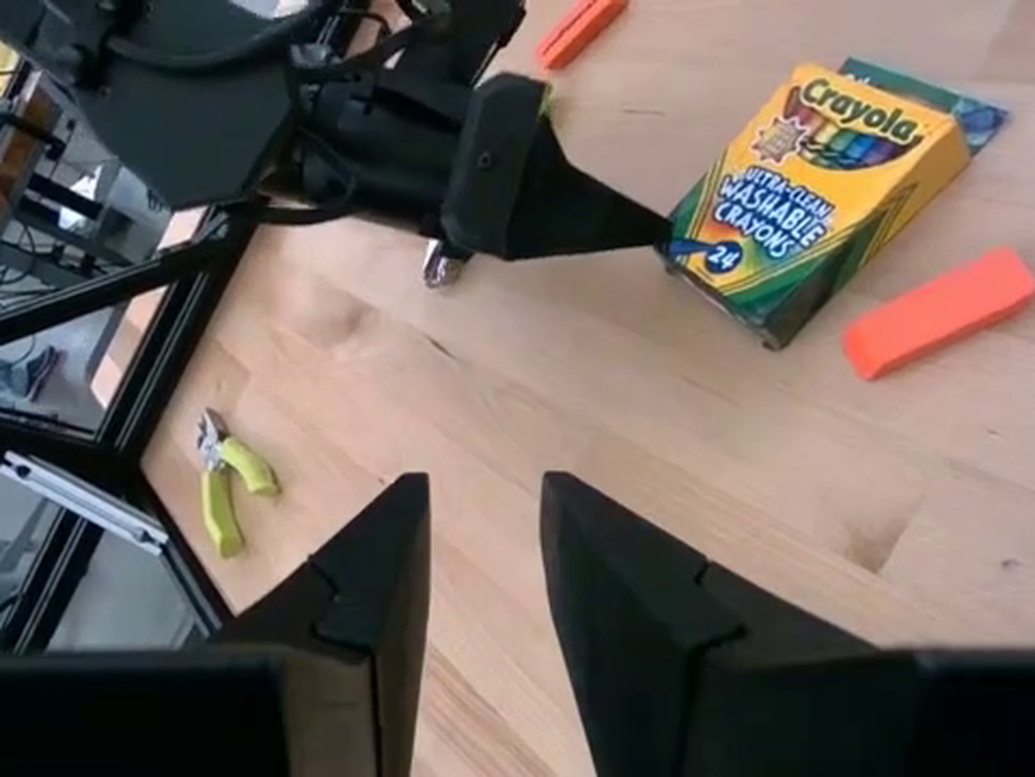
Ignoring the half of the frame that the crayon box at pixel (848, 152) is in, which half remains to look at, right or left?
left

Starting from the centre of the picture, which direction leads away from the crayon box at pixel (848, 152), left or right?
left

